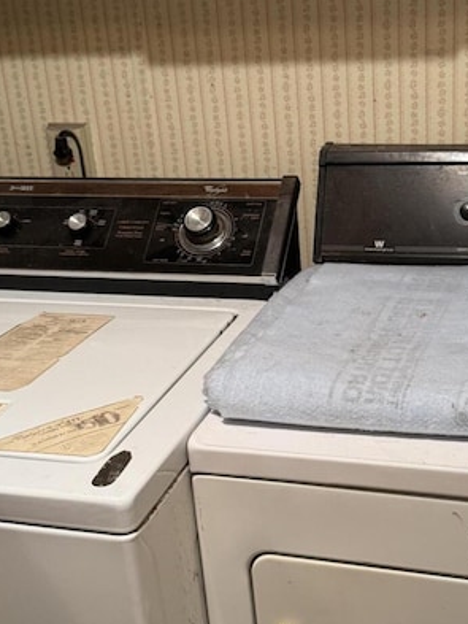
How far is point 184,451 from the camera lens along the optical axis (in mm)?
1045

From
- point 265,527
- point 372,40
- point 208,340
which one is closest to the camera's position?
point 265,527

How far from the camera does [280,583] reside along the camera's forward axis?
3.46 ft

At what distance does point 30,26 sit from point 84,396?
0.84m

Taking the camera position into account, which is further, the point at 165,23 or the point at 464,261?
the point at 165,23

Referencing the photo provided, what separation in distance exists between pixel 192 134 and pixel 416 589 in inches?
37.5

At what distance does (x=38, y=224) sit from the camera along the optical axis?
1556 millimetres

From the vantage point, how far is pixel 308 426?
1.03m

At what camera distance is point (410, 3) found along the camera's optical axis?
4.91 feet

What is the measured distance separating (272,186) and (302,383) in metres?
0.49

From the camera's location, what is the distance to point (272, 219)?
1.43 m

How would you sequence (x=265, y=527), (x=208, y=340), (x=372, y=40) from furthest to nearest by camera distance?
1. (x=372, y=40)
2. (x=208, y=340)
3. (x=265, y=527)

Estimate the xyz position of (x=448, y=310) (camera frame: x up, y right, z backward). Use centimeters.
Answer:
(0, 26, -119)

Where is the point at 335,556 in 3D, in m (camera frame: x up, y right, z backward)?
(-0.26, 0.11, -1.02)

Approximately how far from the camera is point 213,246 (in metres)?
1.44

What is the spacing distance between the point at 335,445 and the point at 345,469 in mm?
32

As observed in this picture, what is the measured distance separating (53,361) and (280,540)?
40 centimetres

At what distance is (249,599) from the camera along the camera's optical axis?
1079mm

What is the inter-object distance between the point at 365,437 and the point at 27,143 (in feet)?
3.42

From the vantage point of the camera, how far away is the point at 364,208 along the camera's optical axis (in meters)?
1.43

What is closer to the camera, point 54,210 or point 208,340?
point 208,340

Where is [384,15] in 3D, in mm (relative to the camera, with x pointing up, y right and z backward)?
(461, 234, -1516)

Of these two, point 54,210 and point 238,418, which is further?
point 54,210
